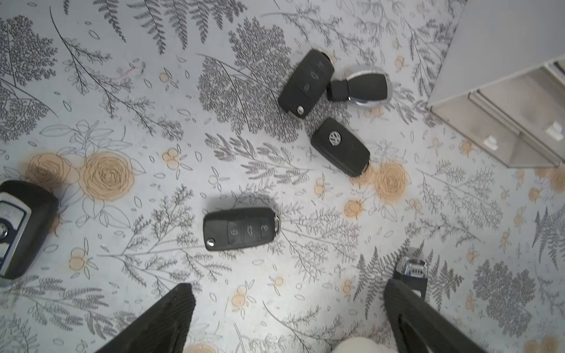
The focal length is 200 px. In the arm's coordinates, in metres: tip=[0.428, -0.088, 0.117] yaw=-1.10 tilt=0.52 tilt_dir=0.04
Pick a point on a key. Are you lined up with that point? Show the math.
Key: pixel (241, 229)
Going straight down, the gripper lands at: (263, 236)
Error right in the picture ≈ -0.020 m
Error up in the picture ≈ 0.008 m
Picture right, in the arm's axes = (cos(yaw), sin(yaw)) = (cos(-1.10), sin(-1.10)) = (0.454, -0.891)
Picture up, in the arm's axes = (-sin(yaw), cos(yaw)) = (0.891, 0.454)
Move = error right * picture right + error up * picture up = -0.020 * (0.454, -0.891) + 0.008 * (0.891, 0.454) = (-0.002, 0.021) m
New position = tip + move = (0.428, -0.088) + (-0.002, 0.021) = (0.426, -0.067) m
Length of the move = sqrt((-0.002)^2 + 0.021^2) = 0.021 m
Lined up (within 0.02 m)? 0.021 >= 0.02, so no
